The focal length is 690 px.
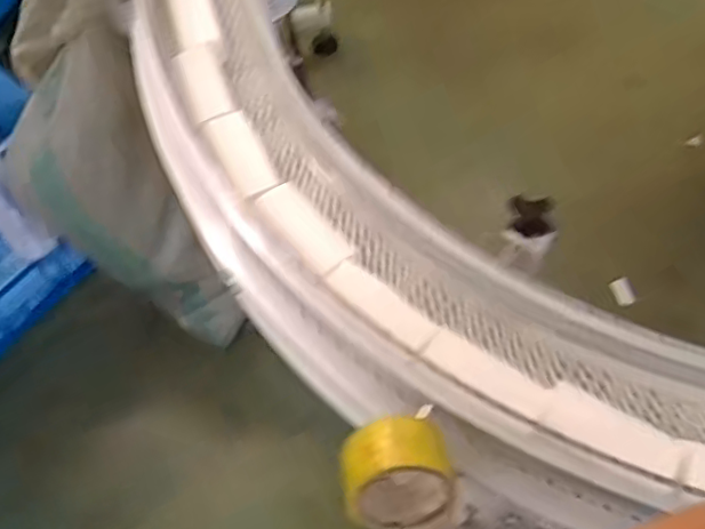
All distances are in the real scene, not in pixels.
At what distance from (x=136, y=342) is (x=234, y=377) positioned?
0.779 feet

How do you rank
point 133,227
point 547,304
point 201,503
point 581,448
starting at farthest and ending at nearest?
point 201,503 > point 133,227 > point 547,304 > point 581,448

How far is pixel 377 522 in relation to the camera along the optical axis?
0.604 m

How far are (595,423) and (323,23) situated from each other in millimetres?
1498

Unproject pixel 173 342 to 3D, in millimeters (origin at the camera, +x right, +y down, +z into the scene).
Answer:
(-412, 178, 1581)

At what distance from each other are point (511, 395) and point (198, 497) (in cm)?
93.1

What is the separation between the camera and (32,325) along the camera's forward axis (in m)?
1.557

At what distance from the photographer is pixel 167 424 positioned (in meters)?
1.591

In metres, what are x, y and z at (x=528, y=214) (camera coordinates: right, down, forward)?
(0.162, -0.047, 0.640)

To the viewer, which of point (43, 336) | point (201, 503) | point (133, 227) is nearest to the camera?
point (133, 227)

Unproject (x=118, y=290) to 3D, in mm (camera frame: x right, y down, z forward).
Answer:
(-525, 58, 1535)

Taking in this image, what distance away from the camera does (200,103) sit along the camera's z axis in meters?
0.802

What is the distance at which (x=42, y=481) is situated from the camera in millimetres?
1411

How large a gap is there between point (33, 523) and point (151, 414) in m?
0.317

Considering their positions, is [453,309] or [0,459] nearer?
[453,309]

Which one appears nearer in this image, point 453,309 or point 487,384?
point 487,384

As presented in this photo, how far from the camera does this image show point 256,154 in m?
0.778

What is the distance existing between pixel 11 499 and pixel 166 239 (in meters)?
0.652

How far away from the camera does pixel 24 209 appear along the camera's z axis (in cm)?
126.7

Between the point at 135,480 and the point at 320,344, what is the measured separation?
0.876 m

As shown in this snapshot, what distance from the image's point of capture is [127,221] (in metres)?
1.188

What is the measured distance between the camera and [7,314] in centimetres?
152.8

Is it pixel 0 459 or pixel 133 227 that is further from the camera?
pixel 0 459
